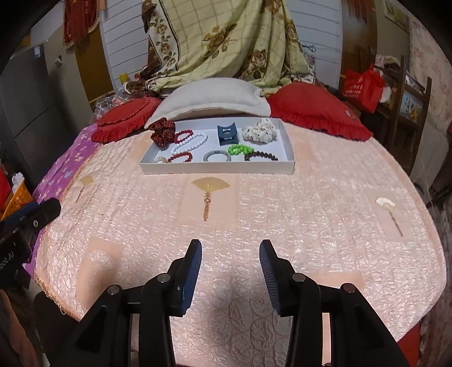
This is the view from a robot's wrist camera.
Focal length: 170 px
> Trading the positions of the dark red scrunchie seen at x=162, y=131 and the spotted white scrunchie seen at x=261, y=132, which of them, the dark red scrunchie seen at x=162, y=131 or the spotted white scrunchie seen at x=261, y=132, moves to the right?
the dark red scrunchie
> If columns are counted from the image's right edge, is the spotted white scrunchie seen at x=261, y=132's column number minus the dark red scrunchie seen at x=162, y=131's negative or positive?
negative
